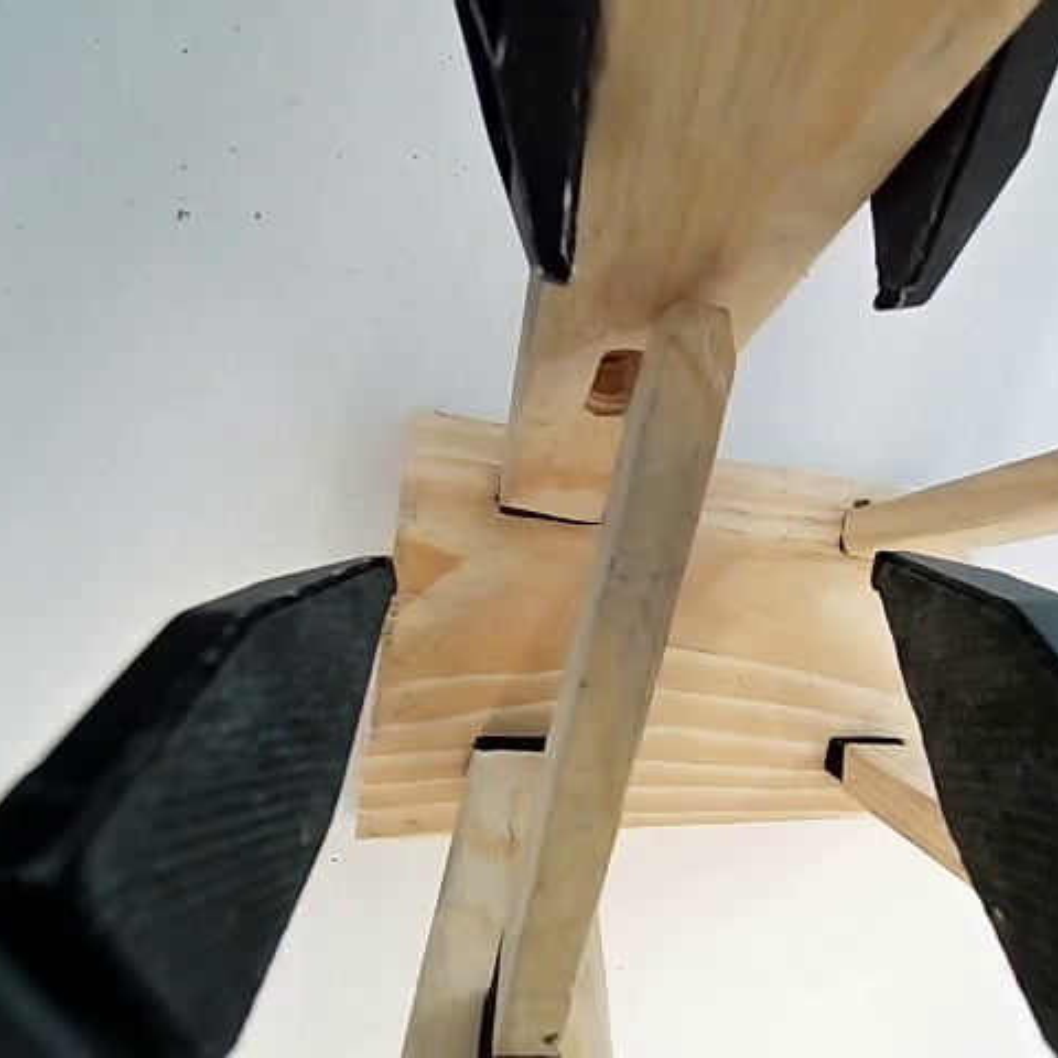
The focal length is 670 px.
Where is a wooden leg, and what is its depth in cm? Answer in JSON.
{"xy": [686, 375], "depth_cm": 9.1}
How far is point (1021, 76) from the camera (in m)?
0.077
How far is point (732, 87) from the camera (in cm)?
6.7
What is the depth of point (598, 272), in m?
0.092
